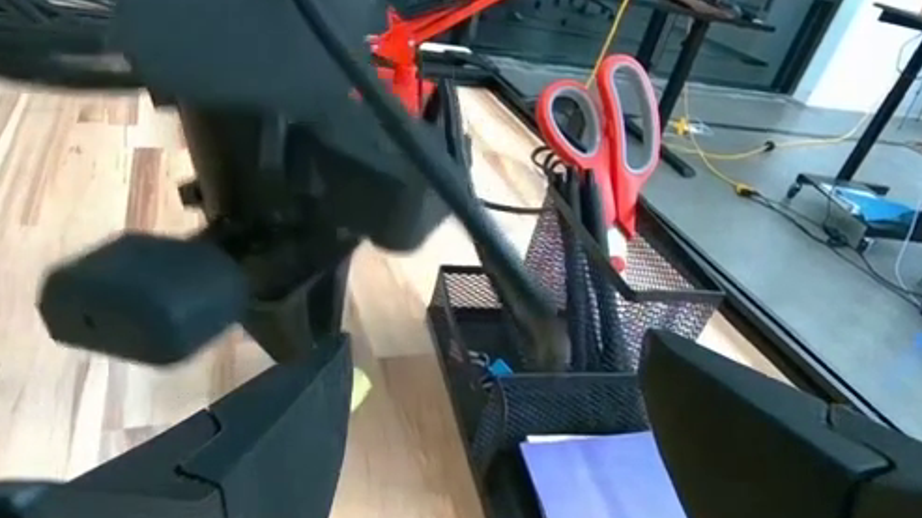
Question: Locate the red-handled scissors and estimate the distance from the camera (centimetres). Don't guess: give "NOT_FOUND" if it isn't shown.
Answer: [597, 116], 31.5 cm

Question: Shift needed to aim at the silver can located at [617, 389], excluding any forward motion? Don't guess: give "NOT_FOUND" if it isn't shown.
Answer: NOT_FOUND

